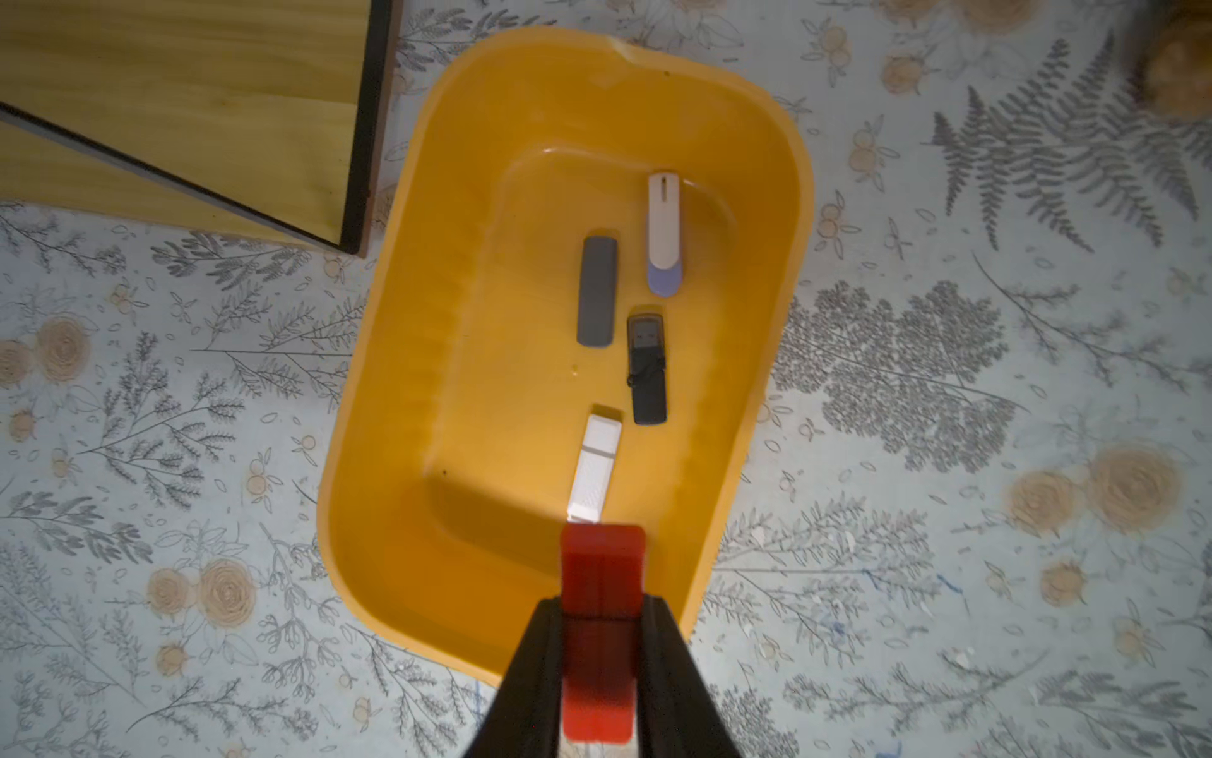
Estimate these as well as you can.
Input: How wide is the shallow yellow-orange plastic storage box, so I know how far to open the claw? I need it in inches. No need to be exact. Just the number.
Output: 7
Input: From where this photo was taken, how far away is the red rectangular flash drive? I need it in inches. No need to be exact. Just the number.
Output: 3
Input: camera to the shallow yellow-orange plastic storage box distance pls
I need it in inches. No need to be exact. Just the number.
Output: 8
